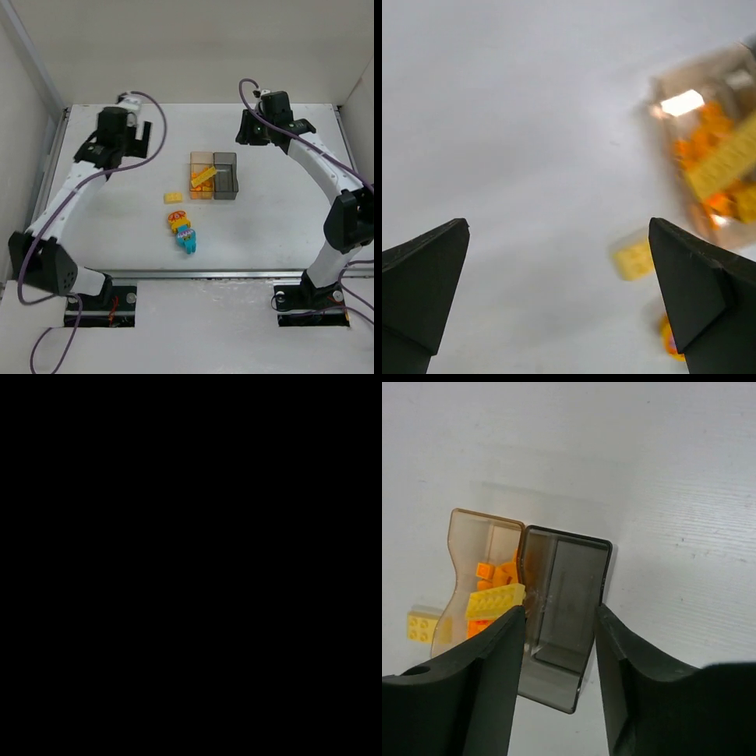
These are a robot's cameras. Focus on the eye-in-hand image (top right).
remaining TCP advance to the yellow lego @ column 635, row 258: 0.063 m
the yellow lego @ column 635, row 258 left or right of hand: Right
the amber box @ column 729, row 163 from gripper fingertips: 0.214 m
